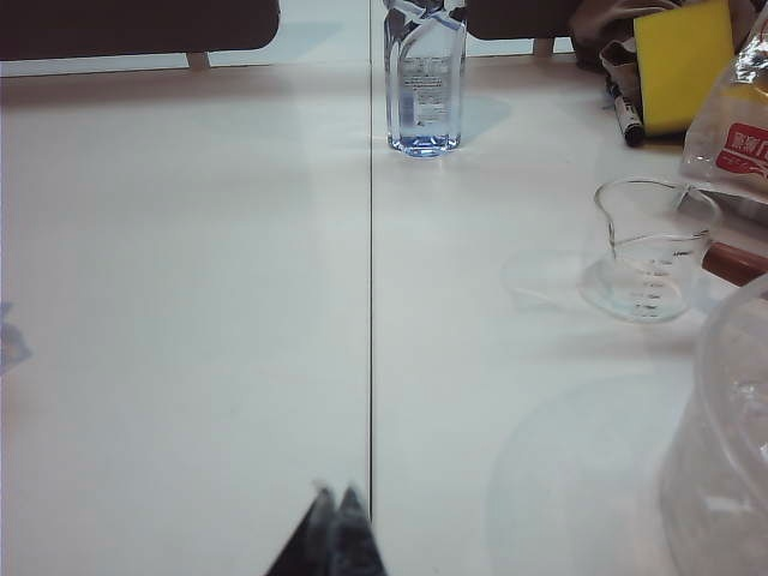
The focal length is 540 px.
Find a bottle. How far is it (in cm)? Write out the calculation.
Position in the image: (425, 33)
Edge pixels: (387, 78), (462, 78)
Size in the image = 462 - 387 = 75 px
Actual size ~ 5.9 cm
Distance = focal length * actual size / size in the image = 540 * 5.9 / 75 = 42.5 cm
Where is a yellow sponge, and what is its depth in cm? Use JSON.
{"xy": [684, 42], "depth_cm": 43.6}
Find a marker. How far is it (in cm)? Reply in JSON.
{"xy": [630, 125], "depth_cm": 44.8}
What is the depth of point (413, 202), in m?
0.39
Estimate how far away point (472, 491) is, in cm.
21.5
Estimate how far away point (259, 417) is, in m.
0.25
